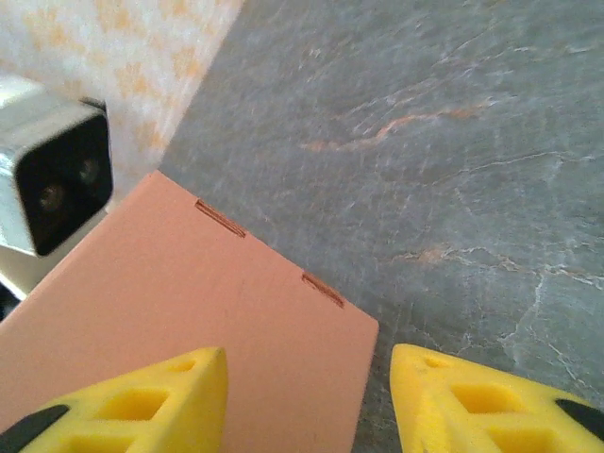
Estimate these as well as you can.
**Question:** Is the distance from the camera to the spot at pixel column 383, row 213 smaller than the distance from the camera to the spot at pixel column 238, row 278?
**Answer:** No

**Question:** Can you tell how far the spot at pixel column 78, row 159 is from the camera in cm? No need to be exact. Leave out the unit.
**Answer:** 12

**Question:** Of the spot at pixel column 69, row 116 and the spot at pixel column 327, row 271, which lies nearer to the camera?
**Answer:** spot at pixel column 69, row 116

